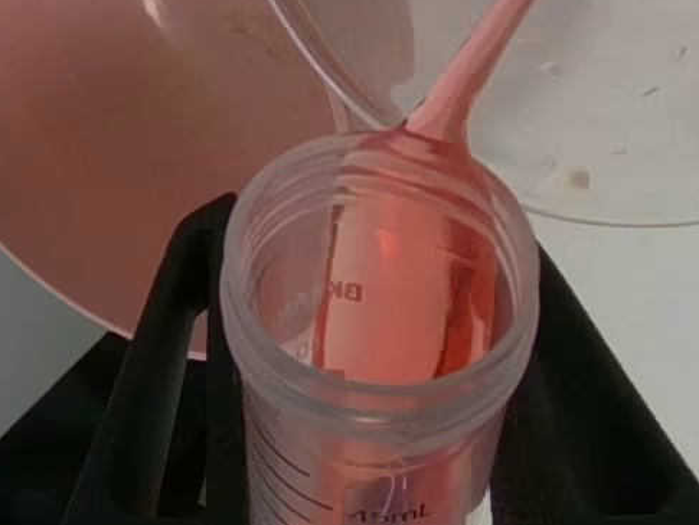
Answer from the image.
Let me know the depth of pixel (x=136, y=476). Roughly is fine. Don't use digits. three inches
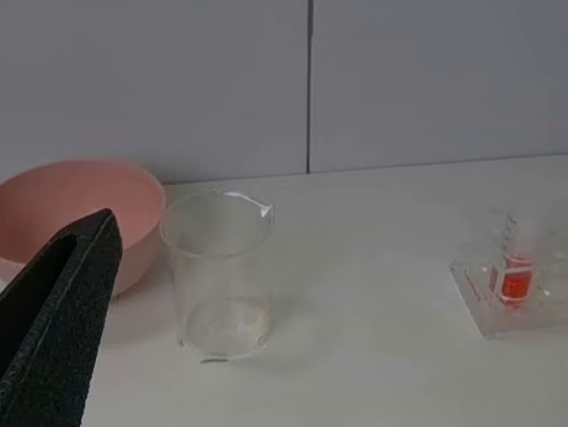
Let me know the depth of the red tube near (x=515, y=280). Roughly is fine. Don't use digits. twenty inches
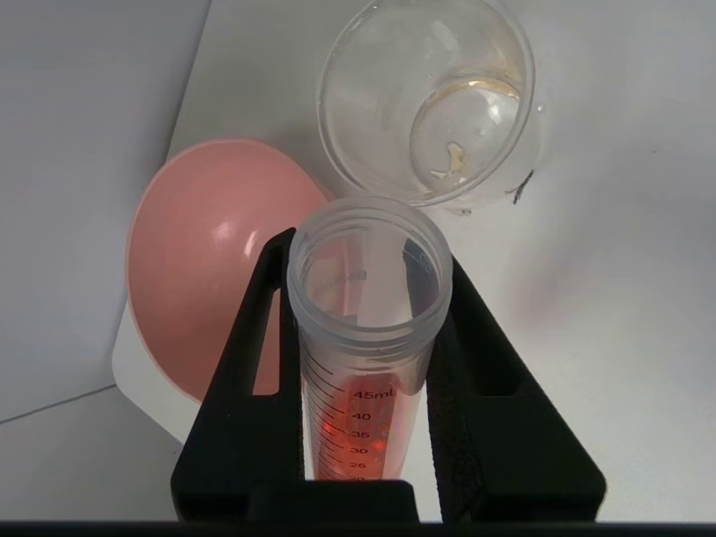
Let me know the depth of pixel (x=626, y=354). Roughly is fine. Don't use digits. ten inches
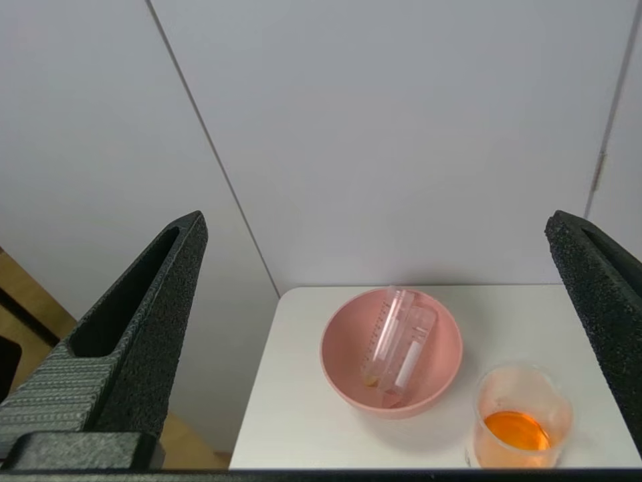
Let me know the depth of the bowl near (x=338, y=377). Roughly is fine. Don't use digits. nineteen inches
